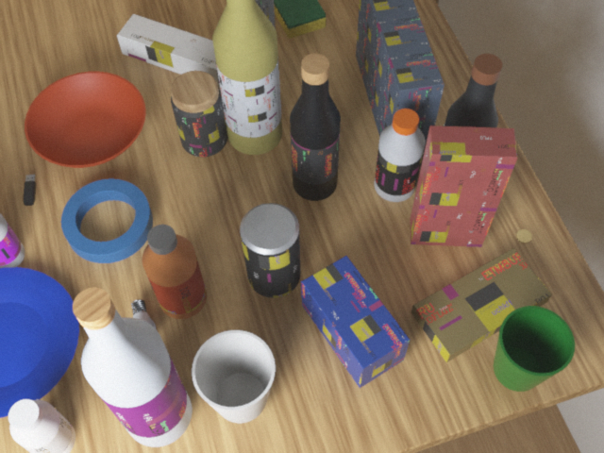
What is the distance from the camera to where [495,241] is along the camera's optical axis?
3.179 feet

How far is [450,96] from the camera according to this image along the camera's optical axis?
108.7 centimetres

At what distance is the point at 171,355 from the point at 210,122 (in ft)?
0.979

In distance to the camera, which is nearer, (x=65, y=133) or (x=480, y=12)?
(x=65, y=133)

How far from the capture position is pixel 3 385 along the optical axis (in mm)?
878

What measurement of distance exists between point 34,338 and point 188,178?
0.283m

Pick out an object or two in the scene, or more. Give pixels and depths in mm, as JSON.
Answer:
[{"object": "USB stick", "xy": [29, 190], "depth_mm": 1004}, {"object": "cup", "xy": [531, 347], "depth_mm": 882}]

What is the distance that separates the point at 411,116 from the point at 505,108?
654mm

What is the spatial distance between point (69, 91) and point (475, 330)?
0.643m

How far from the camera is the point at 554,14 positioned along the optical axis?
1.219 meters

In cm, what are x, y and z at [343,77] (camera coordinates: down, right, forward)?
(-21.6, 6.0, 110.7)

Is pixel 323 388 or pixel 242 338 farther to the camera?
pixel 323 388

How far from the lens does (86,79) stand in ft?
3.522

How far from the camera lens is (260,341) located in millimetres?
805

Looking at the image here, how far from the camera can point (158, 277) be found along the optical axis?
82.9cm

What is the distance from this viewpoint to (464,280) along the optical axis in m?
0.915

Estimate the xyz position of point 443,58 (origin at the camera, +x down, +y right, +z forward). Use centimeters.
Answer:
(-24.9, 20.8, 112.3)
